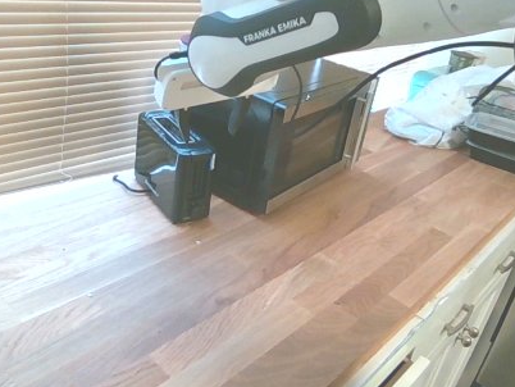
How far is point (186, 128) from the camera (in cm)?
83.7
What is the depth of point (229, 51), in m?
0.557
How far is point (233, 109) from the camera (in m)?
0.872
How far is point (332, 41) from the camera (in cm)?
47.9
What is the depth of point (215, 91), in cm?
60.4
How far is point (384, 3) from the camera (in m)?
0.450
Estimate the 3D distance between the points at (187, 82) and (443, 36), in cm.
39.4
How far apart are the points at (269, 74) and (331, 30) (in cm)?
15.2
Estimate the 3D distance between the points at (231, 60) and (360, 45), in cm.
15.0
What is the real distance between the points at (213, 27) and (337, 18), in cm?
15.8
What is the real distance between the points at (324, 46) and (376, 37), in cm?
4.8
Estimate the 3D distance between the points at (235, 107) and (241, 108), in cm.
1.3
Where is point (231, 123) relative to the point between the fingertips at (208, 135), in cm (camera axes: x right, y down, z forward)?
4.0, -2.0, 0.2
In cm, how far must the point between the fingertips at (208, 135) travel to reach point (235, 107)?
7.2
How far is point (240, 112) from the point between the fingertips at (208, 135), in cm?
7.3
